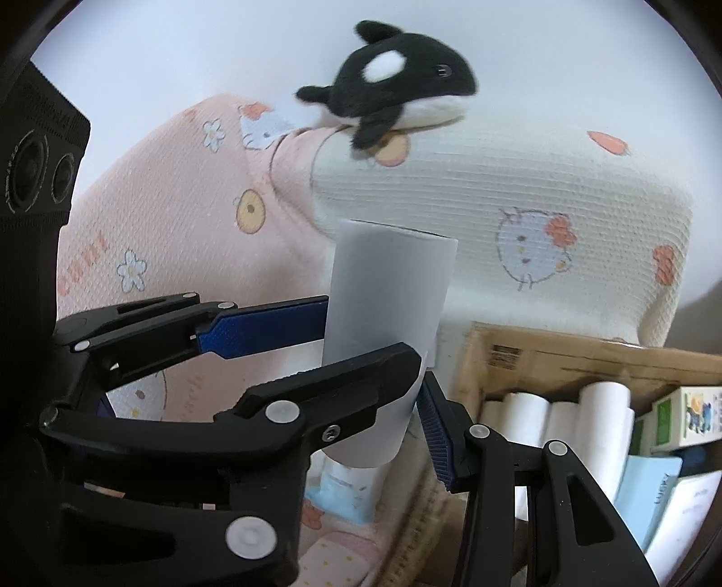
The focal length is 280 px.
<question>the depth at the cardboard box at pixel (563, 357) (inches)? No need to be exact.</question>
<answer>About 6in.</answer>
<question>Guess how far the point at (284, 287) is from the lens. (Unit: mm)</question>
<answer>About 473mm.</answer>
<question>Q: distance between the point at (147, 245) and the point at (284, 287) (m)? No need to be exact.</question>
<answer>About 0.25m.</answer>
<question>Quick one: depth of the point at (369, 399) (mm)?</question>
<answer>About 66mm.</answer>
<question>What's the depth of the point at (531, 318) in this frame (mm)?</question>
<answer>About 345mm.</answer>
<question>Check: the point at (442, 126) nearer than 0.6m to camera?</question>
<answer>Yes.</answer>
